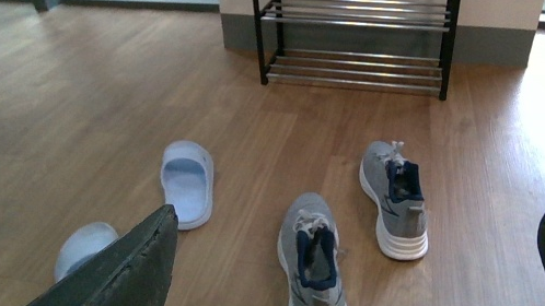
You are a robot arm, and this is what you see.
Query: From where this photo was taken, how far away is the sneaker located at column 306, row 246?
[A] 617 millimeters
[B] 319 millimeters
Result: A
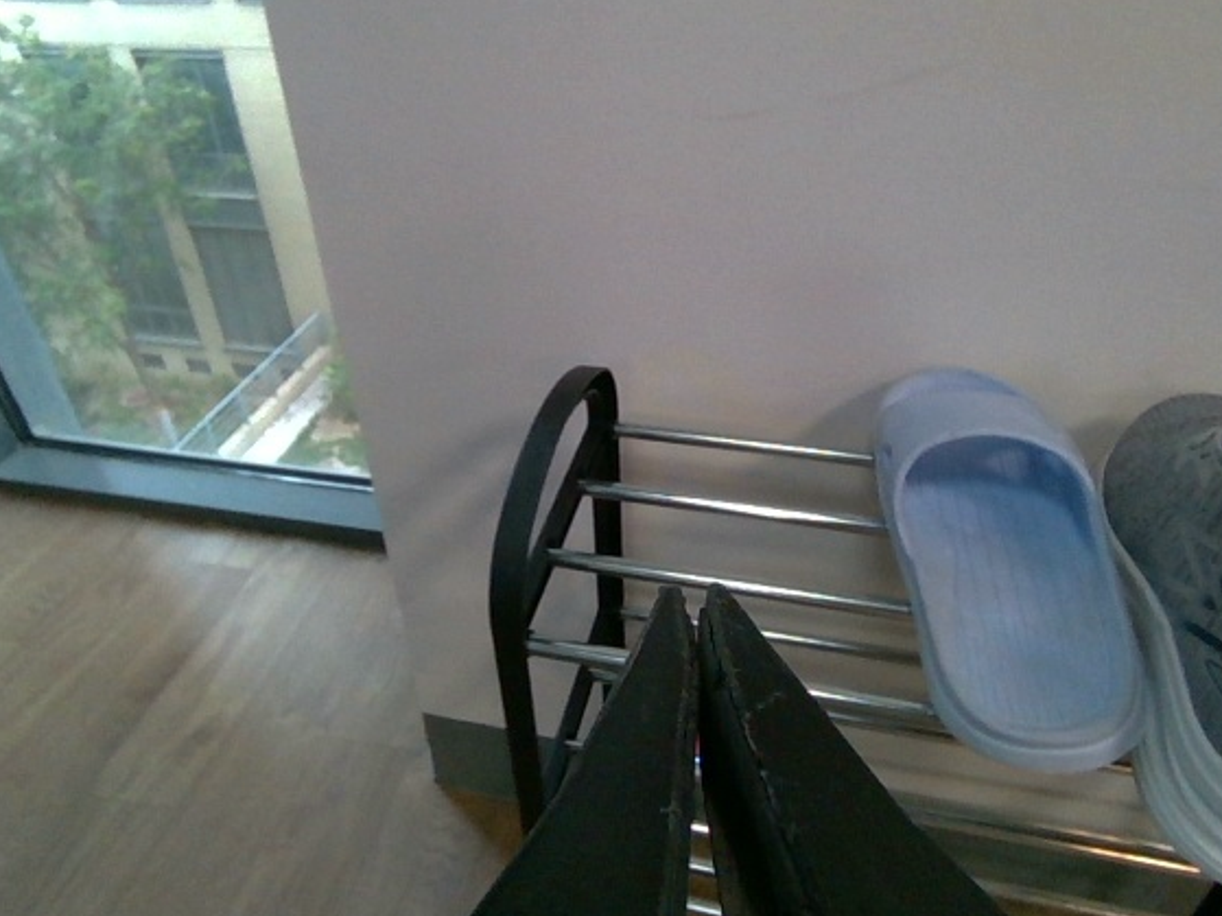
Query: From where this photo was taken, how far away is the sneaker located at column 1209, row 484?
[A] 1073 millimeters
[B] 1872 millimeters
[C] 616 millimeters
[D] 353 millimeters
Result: D
